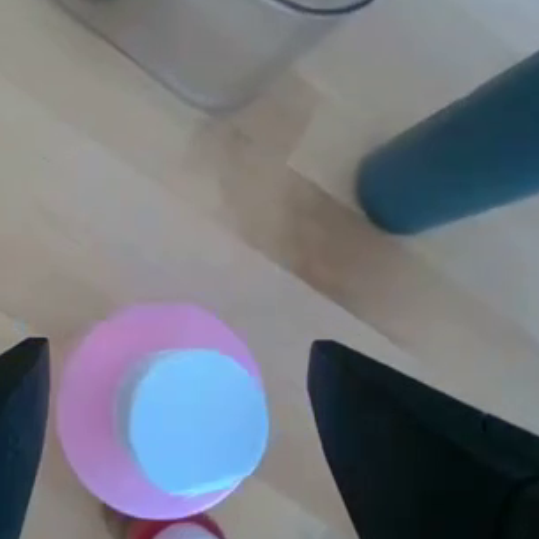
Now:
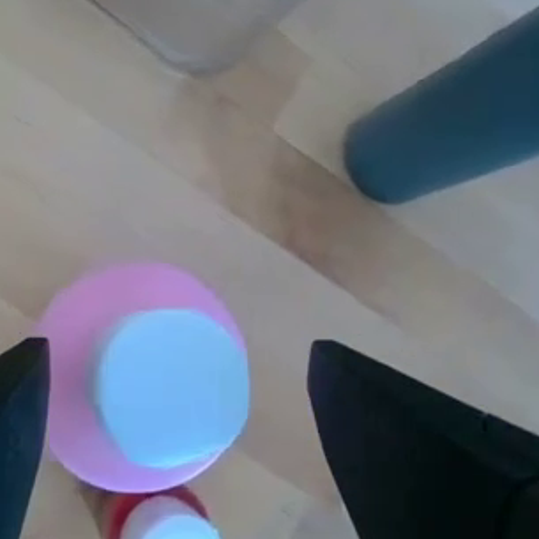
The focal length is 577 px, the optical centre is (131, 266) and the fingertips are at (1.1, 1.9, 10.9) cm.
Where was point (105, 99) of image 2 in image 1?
[126, 138]
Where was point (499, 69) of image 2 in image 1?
[505, 110]
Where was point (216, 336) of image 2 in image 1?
[235, 374]
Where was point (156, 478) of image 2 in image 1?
[179, 505]
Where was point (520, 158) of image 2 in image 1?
[528, 193]
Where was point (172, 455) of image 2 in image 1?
[195, 483]
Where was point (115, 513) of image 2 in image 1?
out of view
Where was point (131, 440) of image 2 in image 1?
[157, 471]
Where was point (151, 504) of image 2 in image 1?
[173, 531]
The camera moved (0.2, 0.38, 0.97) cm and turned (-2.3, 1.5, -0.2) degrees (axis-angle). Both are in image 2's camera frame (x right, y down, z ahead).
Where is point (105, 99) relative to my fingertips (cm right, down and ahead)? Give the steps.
Match in image 1: (126, 138)
Lens distortion: small
Corrected for the turn = (126, 138) rotated by (2.3, -1.5, 0.2) degrees = (111, 113)
Disparity in y = 113 - 99 = 14 px
Pixels from centre = 113 - 266 = -153 px
Depth = (focal length * move down - pixels from centre * move ahead) / disparity = (577 * 0.38 - (-153) * 0.97) / 14 = (219.26 - (-148.41)) / 14 = 367.67 / 14 = 26.3 cm
Right of the camera = (x - centre x) * depth / focal length = (105 - 131) * 26.3 / 577 = -1.2 cm
Down from the camera = (y - centre y) * depth / focal length = (99 - 266) * 26.3 / 577 = -7.6 cm
Offset = (right, down, depth) - fingertips = (-1.2, -7.6, 26.3) - (1.1, 1.9, 10.9) = (-2.3, -9.5, 15.4) cm
If I closed now, would that point be between the fingertips? no
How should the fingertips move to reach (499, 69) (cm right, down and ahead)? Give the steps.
Match in image 1: (505, 110)
Lens distortion: small
Corrected for the turn = (505, 110) rotated by (2.3, -1.5, 0.2) degrees = (489, 89)
Disparity in y = 89 - 69 = 20 px
Pixels from centre = 89 - 266 = -177 px
Depth = (focal length * move down - pixels from centre * move ahead) / disparity = (577 * 0.38 - (-177) * 0.97) / 20 = (219.26 - (-171.69)) / 20 = 390.95 / 20 = 19.5 cm
Right of the camera = (x - centre x) * depth / focal length = (499 - 131) * 19.5 / 577 = 12.4 cm
Down from the camera = (y - centre y) * depth / focal length = (69 - 266) * 19.5 / 577 = -6.7 cm
Offset = (right, down, depth) - fingertips = (12.4, -6.7, 19.5) - (1.1, 1.9, 10.9) = (11.3, -8.6, 8.6) cm
If I closed now, would that point be between the fingertips? no
